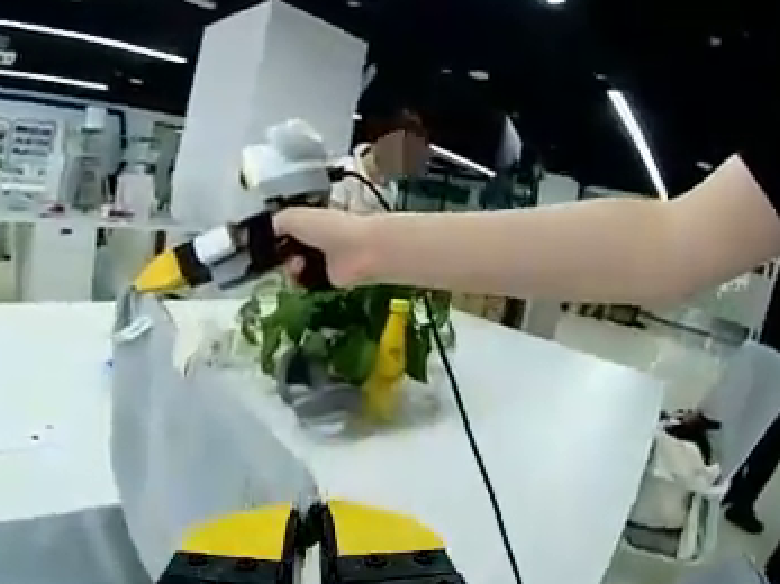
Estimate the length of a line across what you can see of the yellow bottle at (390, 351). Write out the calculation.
Actual size ≈ 20.8 cm
Endpoints: (374, 421), (403, 298)
Size in the image = √((403 − 374)² + (421 − 298)²) = 126 px
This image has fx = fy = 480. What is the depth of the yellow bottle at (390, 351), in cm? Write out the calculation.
Distance = focal length × actual size ÷ size in the image = 480 × 20.8 ÷ 126 = 79.2 cm
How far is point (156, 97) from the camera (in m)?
5.53
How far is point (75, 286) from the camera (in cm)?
260.3
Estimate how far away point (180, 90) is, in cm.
544.9
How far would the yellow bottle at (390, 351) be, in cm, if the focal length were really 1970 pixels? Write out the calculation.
Distance = focal length × actual size ÷ size in the image = 1970 × 20.8 ÷ 126 = 325.2 cm
